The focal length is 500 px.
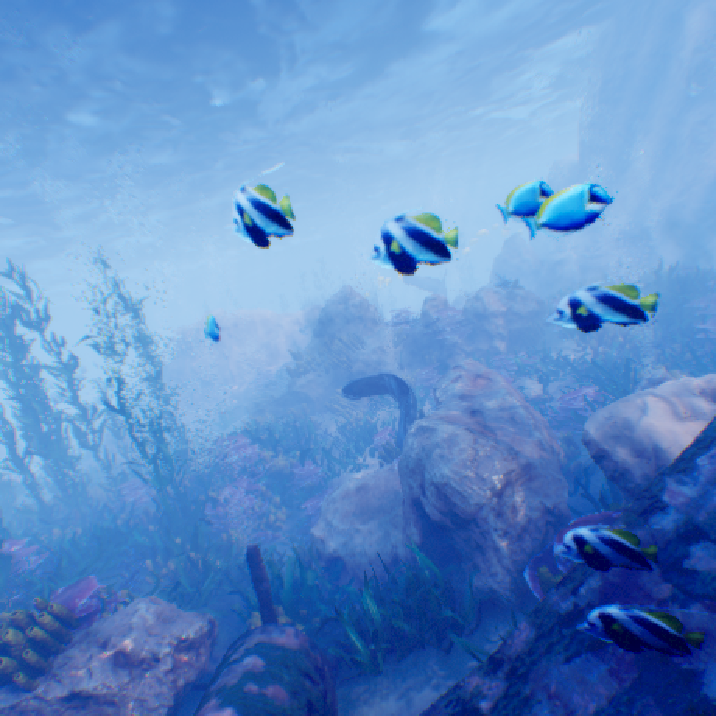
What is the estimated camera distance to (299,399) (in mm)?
18097

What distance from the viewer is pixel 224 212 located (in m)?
38.5

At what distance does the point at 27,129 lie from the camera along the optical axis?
18.3 metres

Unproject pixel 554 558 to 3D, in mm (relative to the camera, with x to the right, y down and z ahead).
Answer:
(2548, 2595, 6115)

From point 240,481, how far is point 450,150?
3440 cm

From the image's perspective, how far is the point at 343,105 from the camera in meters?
24.1

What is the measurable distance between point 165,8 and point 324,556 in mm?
14373

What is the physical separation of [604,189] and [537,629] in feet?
91.3

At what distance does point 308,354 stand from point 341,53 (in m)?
11.0

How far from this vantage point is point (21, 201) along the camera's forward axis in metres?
24.8

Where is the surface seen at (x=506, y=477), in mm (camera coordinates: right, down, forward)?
(2240, 1807, 7237)

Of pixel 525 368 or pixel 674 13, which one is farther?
pixel 674 13

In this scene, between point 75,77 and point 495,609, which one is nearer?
point 495,609

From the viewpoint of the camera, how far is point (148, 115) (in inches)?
779

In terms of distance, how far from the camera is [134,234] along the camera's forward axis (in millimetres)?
37305

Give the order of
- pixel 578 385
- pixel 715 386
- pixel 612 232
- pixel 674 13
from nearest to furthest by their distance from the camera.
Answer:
pixel 715 386, pixel 578 385, pixel 674 13, pixel 612 232

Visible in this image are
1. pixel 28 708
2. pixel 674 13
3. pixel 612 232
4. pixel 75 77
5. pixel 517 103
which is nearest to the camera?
pixel 28 708

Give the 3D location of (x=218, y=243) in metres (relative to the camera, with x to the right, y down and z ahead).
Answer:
(-13.54, -10.98, 50.81)

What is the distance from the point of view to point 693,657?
3.16m

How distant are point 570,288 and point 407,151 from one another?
836 inches

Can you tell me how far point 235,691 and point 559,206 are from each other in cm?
493

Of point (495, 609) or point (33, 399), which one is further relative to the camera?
point (33, 399)

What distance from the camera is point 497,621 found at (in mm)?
6089
